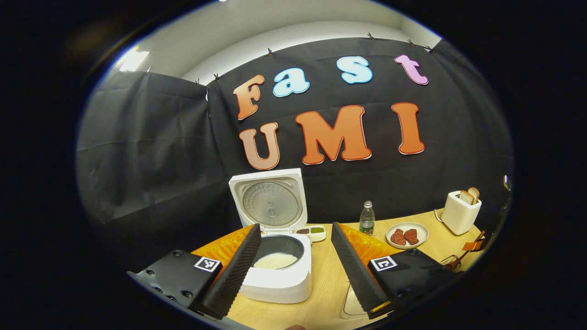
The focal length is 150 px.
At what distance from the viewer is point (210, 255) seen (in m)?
0.074

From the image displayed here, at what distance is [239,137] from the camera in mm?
1010

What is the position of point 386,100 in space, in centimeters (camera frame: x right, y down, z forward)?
(44.9, -36.1, 52.8)

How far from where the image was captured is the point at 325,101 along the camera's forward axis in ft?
2.213

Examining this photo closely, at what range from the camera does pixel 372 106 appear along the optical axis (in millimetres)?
573

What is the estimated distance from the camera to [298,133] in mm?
777

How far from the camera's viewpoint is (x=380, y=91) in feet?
1.740

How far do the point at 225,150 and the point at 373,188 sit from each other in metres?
1.044

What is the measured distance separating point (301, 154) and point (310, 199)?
29.6cm

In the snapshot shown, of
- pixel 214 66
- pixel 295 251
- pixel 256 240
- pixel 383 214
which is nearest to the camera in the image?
pixel 256 240

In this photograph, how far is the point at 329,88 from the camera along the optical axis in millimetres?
650

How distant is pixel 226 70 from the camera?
956mm

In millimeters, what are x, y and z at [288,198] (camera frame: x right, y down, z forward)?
(-13, 112, 445)

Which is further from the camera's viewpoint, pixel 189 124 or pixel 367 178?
pixel 189 124

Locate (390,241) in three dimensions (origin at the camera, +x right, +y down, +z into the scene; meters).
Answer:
(0.390, 0.338, 0.417)

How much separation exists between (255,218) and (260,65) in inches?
43.32

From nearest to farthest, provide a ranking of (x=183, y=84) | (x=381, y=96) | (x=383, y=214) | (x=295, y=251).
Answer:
(x=295, y=251) < (x=381, y=96) < (x=383, y=214) < (x=183, y=84)

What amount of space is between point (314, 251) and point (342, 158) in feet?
1.672

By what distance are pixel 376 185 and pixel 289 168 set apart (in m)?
0.493

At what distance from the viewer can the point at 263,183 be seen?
433 millimetres

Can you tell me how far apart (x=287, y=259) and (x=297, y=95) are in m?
0.903

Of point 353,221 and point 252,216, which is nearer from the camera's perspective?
point 252,216

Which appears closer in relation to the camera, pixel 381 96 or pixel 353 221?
pixel 381 96
